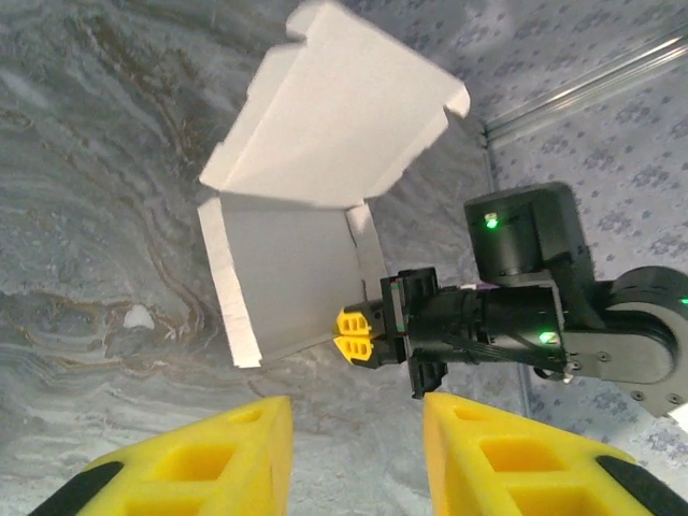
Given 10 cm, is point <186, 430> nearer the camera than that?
yes
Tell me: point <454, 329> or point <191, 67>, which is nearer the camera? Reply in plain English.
Point <454, 329> is closest.
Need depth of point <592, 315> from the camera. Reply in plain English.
25.8 cm, roughly.
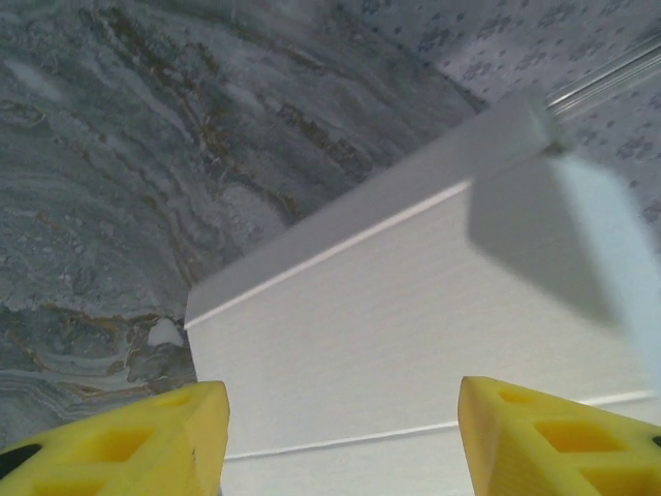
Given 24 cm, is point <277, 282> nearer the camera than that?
yes
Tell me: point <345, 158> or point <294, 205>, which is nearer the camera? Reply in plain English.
Point <294, 205> is closest.
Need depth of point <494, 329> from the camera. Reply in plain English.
13.2 cm, roughly.
